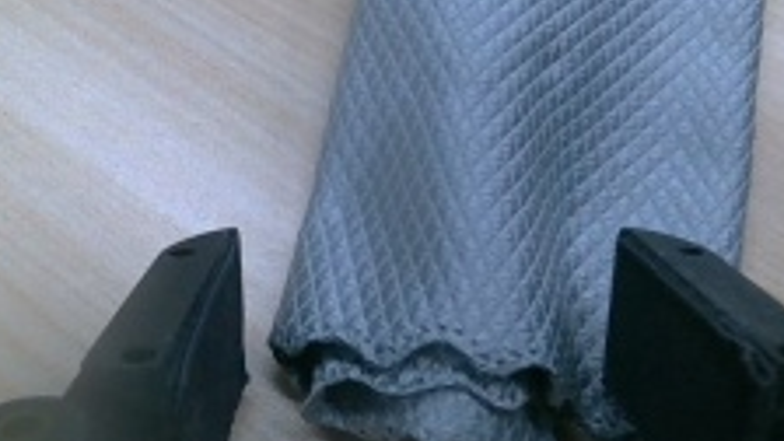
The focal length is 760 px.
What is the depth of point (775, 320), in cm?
7.2
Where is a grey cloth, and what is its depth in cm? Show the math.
Location: (544, 110)
Edges: (333, 106), (742, 201)
Size in pixels = √((742 − 333)² + (201 − 106)²) = 420 px
Actual size ≈ 6.9 cm
Depth = focal length × actual size / size in pixels = 760 × 6.9 / 420 = 12.5 cm
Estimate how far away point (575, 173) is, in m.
0.12
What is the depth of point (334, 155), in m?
0.12
